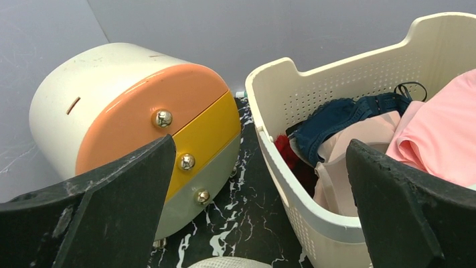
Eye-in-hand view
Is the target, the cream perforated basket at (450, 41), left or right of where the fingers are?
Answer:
right
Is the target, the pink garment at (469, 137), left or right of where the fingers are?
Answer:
right
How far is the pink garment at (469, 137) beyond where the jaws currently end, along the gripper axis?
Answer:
approximately 0.108 m
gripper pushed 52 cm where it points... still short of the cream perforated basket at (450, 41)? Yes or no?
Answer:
no
